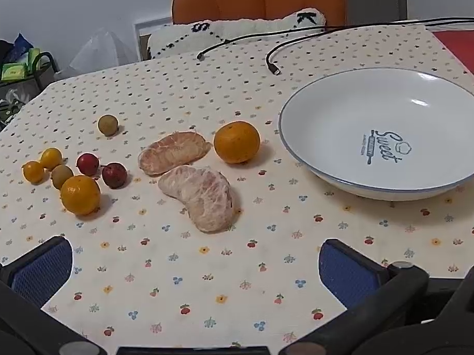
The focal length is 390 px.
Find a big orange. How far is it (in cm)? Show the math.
Pixel: (235, 139)
Edges: (214, 148), (259, 137)
Span in pixels = √((259 − 214)² + (148 − 137)²) = 46 px
Actual span ≈ 4.4 cm
Distance from the camera = focal length × actual span / span in pixels = 390 × 4.4 / 46 = 37.3 cm
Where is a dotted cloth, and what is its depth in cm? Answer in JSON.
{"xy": [149, 281], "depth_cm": 27.9}
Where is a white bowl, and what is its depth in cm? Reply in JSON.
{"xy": [394, 135], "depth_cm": 34.5}
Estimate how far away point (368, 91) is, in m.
0.388
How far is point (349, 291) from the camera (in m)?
0.105
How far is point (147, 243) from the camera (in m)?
0.313
